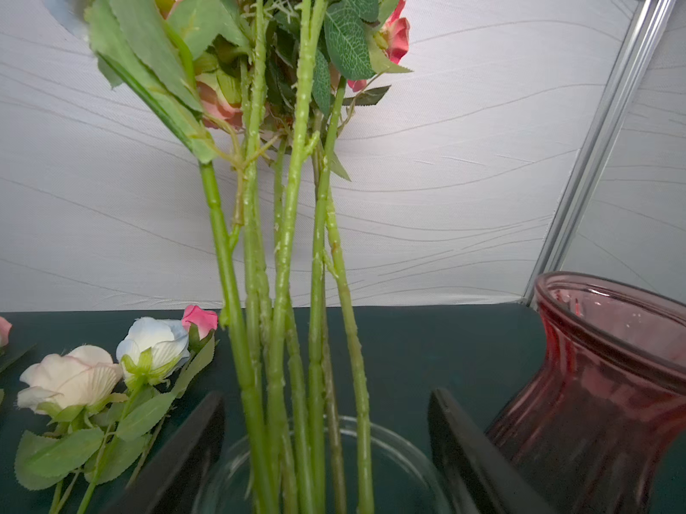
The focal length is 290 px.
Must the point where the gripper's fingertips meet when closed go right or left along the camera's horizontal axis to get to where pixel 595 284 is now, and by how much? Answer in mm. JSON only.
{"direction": "right", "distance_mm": 168}

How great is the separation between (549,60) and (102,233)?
73.9 centimetres

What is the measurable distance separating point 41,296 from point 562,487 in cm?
61.0

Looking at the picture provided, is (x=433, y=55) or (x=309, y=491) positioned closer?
(x=309, y=491)

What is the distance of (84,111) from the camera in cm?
33.3

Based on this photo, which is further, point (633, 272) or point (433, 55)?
point (633, 272)

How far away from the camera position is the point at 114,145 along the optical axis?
0.35 m

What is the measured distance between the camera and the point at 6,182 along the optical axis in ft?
1.10

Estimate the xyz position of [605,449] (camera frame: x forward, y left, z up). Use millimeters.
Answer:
(159, -132, -92)

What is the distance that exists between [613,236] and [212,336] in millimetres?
673

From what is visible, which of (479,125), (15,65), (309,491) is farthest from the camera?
(479,125)

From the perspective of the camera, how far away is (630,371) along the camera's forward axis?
0.14 m

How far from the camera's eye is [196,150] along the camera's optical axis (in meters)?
0.09

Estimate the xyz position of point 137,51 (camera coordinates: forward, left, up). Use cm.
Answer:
(7.4, 5.7, 5.3)

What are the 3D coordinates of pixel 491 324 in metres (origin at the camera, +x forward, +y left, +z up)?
(0.546, -0.265, -0.114)

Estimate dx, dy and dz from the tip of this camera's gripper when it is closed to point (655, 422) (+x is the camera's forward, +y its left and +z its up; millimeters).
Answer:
(49, -150, -23)

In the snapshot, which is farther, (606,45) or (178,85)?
(606,45)

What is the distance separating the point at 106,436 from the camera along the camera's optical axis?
24.4 centimetres

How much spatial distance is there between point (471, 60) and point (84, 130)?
557 millimetres

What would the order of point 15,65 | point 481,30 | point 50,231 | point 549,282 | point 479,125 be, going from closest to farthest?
point 549,282, point 15,65, point 50,231, point 481,30, point 479,125

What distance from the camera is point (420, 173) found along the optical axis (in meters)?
0.50

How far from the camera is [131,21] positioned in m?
0.07

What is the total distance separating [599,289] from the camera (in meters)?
0.20

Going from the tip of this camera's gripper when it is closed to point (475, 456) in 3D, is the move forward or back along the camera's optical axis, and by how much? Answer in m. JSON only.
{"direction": "back", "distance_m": 0.027}

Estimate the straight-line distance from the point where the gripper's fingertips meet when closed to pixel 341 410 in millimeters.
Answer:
268

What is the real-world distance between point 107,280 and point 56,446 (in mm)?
244

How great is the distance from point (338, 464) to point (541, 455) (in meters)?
0.18
